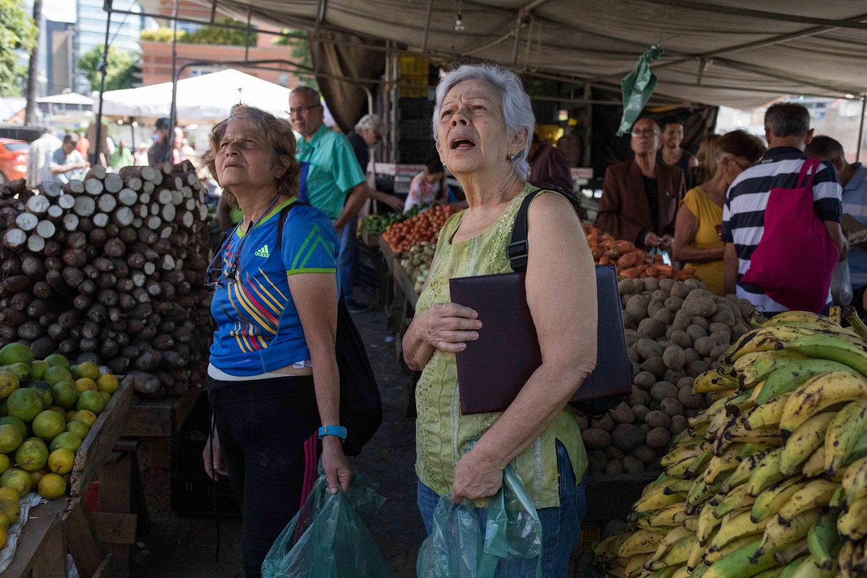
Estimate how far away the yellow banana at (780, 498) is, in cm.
128.9
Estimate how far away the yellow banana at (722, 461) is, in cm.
152.7
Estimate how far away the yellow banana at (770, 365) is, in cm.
149.6
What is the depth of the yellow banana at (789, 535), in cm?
123.8
